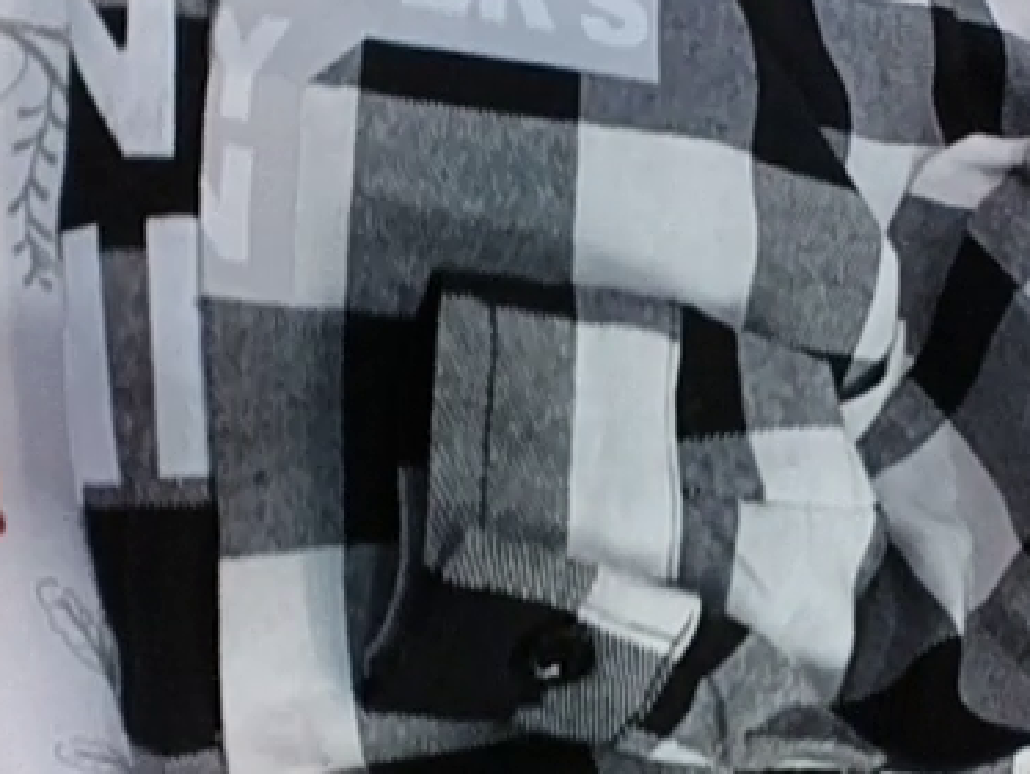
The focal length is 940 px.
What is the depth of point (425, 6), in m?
0.14
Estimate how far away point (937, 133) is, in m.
0.23
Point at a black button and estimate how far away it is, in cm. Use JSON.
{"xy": [557, 656], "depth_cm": 13.4}
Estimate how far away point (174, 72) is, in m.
0.12
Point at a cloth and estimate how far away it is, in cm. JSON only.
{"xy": [687, 400], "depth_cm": 15.3}
